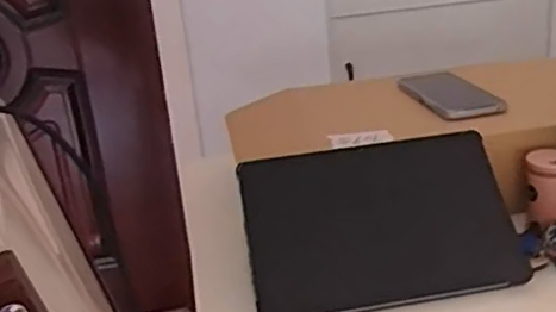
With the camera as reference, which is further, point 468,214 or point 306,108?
point 306,108

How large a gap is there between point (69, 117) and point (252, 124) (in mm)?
1059

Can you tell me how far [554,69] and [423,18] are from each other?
756 millimetres

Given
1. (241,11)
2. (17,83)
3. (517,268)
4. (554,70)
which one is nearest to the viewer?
(517,268)

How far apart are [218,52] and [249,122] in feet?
2.633

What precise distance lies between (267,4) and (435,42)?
417 mm

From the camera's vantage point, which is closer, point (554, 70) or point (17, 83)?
point (554, 70)

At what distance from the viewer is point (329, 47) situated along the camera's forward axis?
1586 millimetres

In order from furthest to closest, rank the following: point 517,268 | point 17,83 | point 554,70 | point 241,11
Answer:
1. point 17,83
2. point 241,11
3. point 554,70
4. point 517,268

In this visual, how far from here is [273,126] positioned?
875 mm

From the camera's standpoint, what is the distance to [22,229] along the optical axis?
542mm

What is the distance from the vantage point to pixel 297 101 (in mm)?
891

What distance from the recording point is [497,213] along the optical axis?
0.656 metres

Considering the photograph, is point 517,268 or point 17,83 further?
point 17,83

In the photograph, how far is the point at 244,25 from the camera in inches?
64.64

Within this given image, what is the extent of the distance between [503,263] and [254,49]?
44.40 inches

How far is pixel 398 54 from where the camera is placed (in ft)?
5.220

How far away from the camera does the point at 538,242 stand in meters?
0.648

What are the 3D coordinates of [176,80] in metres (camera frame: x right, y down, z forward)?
(-0.244, -0.184, 1.624)

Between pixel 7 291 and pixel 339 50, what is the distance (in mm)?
1268

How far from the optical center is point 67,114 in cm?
178.9

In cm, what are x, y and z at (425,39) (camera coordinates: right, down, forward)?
(35.3, -27.7, 156.9)

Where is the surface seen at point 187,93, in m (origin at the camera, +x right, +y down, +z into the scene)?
(-0.221, -0.154, 1.640)
